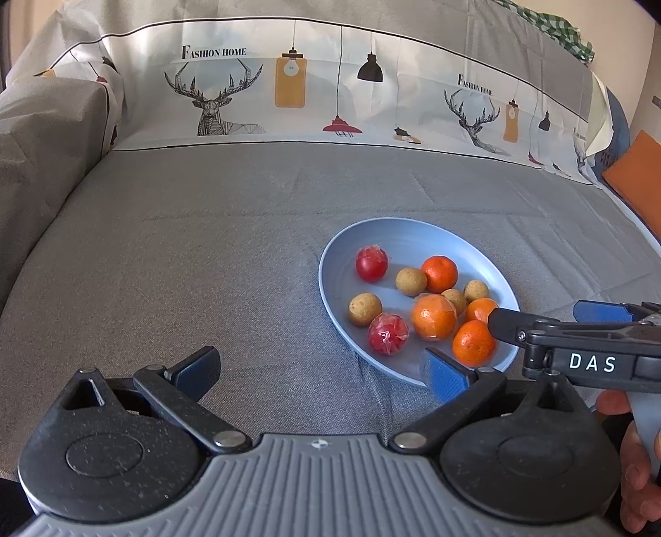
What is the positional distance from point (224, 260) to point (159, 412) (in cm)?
22.6

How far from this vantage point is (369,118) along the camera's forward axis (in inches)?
23.14

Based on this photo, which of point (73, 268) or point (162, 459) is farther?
point (73, 268)

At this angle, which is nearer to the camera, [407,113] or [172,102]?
[172,102]

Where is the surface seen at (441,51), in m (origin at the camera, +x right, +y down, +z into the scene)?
(0.273, -0.520, 0.533)

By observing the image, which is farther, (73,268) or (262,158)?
(262,158)

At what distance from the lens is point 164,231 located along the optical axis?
0.30 m

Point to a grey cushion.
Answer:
(45, 132)

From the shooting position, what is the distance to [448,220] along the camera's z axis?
0.39 meters

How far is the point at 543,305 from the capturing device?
300 mm

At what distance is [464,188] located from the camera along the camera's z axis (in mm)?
470

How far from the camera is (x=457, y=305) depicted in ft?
0.83

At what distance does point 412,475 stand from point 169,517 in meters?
0.05

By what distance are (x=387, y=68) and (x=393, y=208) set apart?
38.9 cm

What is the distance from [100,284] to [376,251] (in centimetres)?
26.2

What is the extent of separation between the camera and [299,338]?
0.780 ft

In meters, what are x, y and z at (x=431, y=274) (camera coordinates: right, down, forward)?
(0.101, -0.001, 0.276)

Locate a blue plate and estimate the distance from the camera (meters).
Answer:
(396,235), 0.327 meters

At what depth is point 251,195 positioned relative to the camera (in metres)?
0.37
